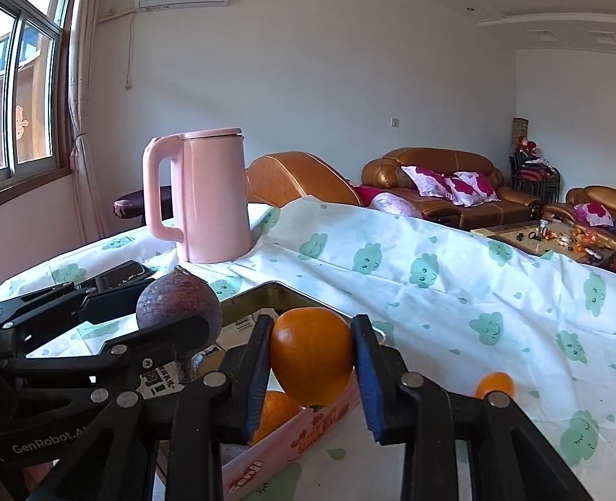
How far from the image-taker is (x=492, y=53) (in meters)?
2.883

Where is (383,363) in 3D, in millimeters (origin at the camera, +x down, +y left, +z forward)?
(36, -24, 87)

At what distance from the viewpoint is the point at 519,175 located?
319.1 centimetres

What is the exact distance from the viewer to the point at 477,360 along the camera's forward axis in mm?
250

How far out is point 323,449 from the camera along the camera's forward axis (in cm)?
17.8

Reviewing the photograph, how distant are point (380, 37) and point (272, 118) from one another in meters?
1.475

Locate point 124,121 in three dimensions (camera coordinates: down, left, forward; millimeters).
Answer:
(-1021, 1462, 1854)

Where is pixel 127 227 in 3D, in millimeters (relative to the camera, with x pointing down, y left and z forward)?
(-184, 1489, 2107)

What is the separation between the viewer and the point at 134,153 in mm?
1980

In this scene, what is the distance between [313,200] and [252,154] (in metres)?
2.012

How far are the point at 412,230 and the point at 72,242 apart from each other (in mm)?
2174

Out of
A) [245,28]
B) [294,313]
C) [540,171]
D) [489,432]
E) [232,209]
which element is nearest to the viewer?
[489,432]

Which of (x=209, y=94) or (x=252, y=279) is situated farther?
(x=209, y=94)

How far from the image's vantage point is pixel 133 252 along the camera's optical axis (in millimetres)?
462

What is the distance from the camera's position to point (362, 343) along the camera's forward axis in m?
0.099

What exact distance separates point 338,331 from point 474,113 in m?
4.105

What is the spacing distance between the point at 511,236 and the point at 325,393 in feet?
6.350

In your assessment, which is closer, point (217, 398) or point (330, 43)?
point (217, 398)

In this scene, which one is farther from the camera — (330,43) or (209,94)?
(330,43)

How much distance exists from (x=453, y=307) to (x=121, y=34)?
2765 millimetres

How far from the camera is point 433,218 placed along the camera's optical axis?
204.4 centimetres

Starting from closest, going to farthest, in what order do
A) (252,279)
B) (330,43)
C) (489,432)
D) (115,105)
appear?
1. (489,432)
2. (252,279)
3. (115,105)
4. (330,43)

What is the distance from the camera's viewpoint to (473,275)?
0.377 meters
